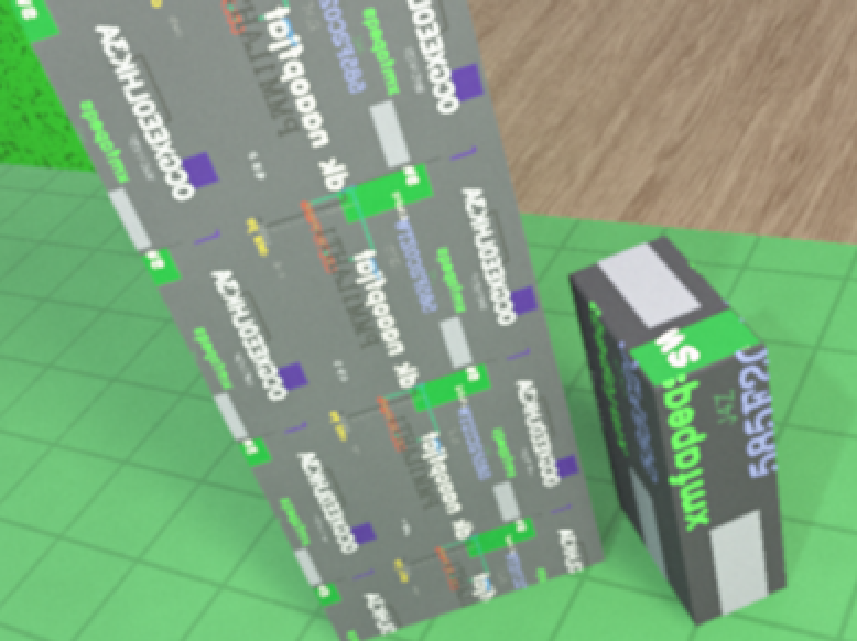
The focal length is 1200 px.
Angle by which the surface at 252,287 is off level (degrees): 90°
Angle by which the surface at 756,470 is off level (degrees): 90°
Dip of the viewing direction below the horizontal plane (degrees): 37°
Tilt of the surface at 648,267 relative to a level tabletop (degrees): 0°
